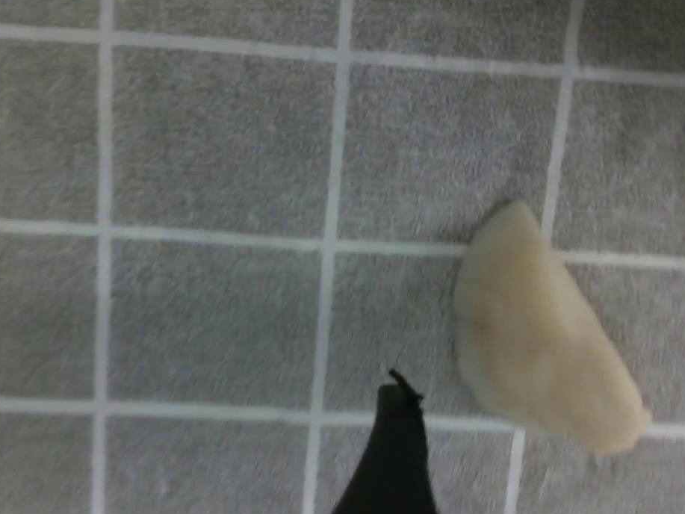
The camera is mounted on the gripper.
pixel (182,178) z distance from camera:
0.15 meters
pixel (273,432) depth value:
0.17 meters
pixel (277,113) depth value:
0.15 meters
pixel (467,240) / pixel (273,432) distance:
0.07 meters
